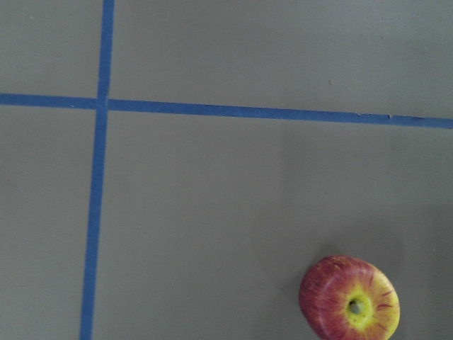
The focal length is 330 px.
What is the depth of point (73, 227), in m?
0.284
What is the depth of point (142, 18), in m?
0.302
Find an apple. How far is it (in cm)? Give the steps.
Pixel: (348, 300)
Edges: (299, 297), (397, 297)
Size in pixels = 397 − 299 = 98 px
True size ≈ 8.1 cm
Depth = focal length × true size / size in pixels = 330 × 8.1 / 98 = 27.3 cm
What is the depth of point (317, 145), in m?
0.316
